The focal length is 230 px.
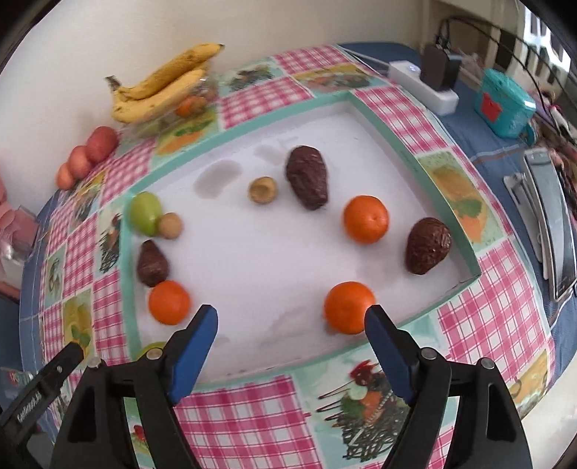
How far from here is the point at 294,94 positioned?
0.27 m

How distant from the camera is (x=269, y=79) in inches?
12.60

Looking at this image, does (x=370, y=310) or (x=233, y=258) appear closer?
(x=370, y=310)

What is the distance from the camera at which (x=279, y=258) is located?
0.595ft

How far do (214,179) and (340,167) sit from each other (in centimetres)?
13.0

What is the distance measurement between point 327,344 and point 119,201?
32.6cm

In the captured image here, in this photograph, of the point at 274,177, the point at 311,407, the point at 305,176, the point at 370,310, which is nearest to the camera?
the point at 370,310

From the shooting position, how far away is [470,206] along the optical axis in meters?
0.17

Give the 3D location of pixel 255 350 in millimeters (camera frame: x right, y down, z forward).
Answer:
(-26, 88, 156)

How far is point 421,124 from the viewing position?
0.22 meters

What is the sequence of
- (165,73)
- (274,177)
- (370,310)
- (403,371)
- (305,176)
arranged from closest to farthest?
(403,371) → (370,310) → (305,176) → (274,177) → (165,73)

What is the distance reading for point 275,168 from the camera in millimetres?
220

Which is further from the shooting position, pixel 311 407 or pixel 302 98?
pixel 302 98

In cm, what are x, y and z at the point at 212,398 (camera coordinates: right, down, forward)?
(-6.4, 13.5, 14.5)

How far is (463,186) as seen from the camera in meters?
0.18

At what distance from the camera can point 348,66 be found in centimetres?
30.4

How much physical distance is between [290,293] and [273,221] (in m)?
0.06

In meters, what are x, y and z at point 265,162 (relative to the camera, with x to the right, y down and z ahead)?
(-0.024, -0.075, 0.226)

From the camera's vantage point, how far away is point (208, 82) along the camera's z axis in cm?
26.5

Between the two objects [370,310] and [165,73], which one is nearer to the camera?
[370,310]

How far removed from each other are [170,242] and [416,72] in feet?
1.31

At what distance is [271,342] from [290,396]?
0.04 m

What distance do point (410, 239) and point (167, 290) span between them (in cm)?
19.0
